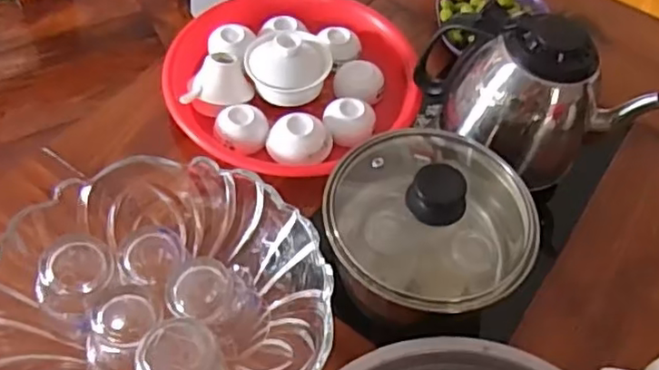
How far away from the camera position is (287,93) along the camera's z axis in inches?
24.69

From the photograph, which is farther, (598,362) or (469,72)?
(469,72)

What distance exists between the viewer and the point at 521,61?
53.1 cm

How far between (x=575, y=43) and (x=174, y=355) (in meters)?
0.387

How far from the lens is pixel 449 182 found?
18.13 inches

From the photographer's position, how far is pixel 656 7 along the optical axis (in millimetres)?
1581

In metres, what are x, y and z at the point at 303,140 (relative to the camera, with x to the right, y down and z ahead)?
(-0.024, -0.042, 0.593)

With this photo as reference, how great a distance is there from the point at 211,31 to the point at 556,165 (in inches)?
14.85

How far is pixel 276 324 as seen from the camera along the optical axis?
1.548 feet

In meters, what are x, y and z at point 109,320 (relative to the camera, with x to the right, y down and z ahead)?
(-0.152, 0.093, 0.441)

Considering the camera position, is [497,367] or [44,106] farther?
[44,106]

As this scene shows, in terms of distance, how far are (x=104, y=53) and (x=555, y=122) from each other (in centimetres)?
89.1

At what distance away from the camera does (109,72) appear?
1.158 meters

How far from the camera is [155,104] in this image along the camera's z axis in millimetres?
640

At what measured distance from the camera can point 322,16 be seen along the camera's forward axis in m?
0.711

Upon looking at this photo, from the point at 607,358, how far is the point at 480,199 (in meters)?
0.164

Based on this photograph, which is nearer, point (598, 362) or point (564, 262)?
point (598, 362)

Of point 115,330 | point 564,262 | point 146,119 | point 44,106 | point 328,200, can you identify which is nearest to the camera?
point 115,330

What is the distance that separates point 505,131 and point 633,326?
0.197 m

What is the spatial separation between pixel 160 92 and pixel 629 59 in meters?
0.532

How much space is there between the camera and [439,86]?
0.615m

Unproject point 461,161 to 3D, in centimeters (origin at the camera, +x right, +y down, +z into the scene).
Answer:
(11.6, -2.0, 56.5)

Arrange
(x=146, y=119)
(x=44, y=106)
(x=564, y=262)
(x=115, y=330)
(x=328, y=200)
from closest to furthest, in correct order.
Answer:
(x=115, y=330) → (x=328, y=200) → (x=564, y=262) → (x=146, y=119) → (x=44, y=106)
